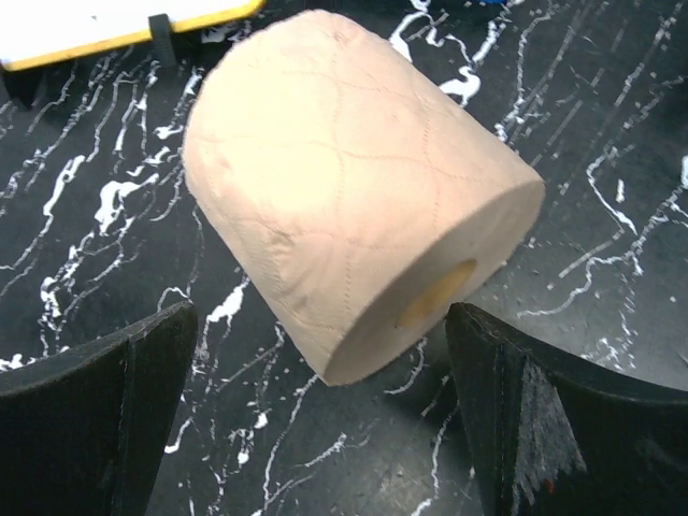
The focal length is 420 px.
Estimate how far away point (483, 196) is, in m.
0.118
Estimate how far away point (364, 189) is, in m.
0.121
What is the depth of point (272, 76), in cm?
14.2
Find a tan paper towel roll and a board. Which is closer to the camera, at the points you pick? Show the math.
Tan paper towel roll: at (367, 204), depth ≈ 12.0 cm
Board: at (70, 29), depth ≈ 29.2 cm
Compare the depths: 12.0 < 29.2
Closer to the camera: tan paper towel roll
